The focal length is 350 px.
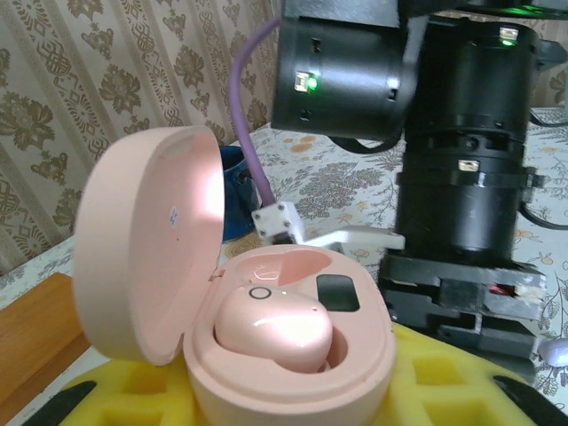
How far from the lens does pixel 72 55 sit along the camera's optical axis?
471 mm

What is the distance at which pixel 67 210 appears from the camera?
497 millimetres

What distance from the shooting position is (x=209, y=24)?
0.64 meters

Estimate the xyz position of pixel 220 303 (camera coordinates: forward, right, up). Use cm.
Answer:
(7.0, -1.3, -1.8)

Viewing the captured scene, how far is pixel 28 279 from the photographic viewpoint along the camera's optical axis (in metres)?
0.41

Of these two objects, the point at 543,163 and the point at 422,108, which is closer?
the point at 422,108

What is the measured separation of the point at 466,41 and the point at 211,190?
0.14 meters

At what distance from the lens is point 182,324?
0.07m

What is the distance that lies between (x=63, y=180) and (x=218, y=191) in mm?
494

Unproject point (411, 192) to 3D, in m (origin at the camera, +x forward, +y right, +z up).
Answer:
(0.170, 0.061, 0.011)

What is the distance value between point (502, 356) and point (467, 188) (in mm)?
71

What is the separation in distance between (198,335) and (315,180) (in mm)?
436

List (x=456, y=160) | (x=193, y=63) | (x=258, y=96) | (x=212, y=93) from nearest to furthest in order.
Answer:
1. (x=456, y=160)
2. (x=193, y=63)
3. (x=212, y=93)
4. (x=258, y=96)

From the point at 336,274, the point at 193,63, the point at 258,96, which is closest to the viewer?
the point at 336,274

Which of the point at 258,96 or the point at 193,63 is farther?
the point at 258,96

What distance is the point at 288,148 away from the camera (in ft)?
2.03

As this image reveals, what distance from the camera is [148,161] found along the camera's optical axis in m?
0.05

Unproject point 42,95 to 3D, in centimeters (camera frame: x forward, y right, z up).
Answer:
(45.1, -32.3, 15.6)

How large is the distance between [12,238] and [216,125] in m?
0.39

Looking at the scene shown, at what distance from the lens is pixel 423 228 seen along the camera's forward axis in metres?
0.16

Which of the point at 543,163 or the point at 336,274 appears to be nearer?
the point at 336,274

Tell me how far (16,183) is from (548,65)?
554mm

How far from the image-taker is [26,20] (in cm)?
42.7
